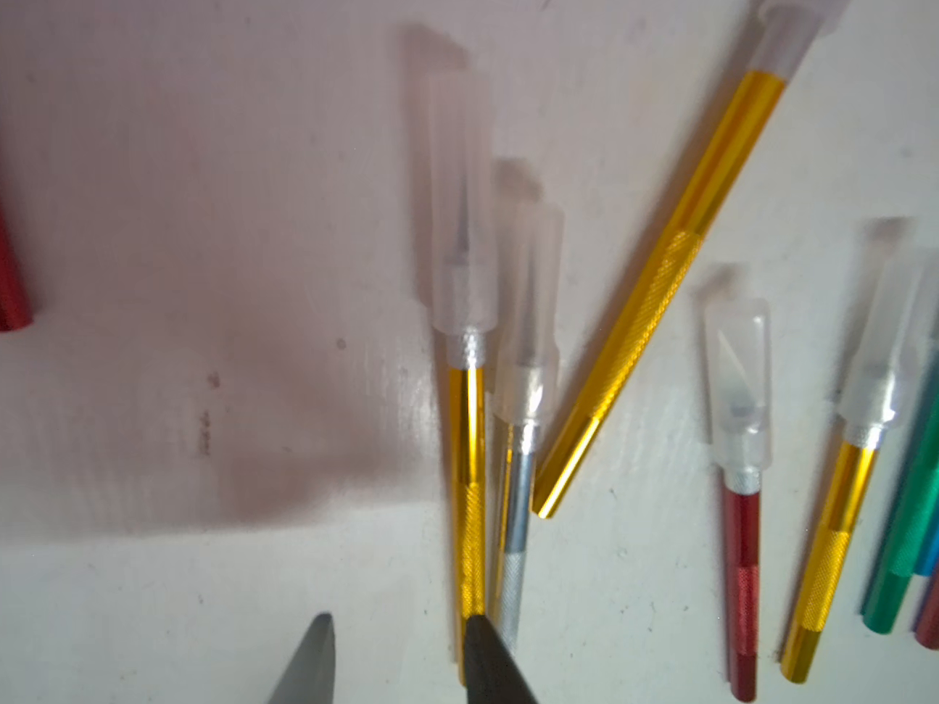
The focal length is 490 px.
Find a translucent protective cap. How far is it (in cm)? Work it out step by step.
Pixel: (462, 151)
Opposite edges: (431, 203), (491, 202)
Size in pixels = √((491 − 431)² + (203 − 202)²) = 60 px
Physical size ≈ 1.1 cm
Depth = focal length × physical size / size in pixels = 490 × 1.1 / 60 = 9.0 cm
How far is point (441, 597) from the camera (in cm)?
12.9
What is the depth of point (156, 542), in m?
0.11
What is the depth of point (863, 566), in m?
0.16
